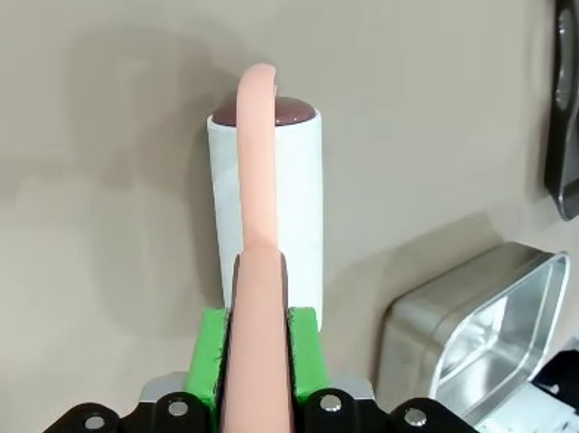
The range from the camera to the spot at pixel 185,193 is 22.2 centimeters.
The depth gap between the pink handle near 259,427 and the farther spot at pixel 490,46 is 22.4 centimeters.
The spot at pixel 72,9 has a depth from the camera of 16.8 centimeters.
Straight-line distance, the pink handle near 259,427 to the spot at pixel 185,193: 13.2 centimeters.
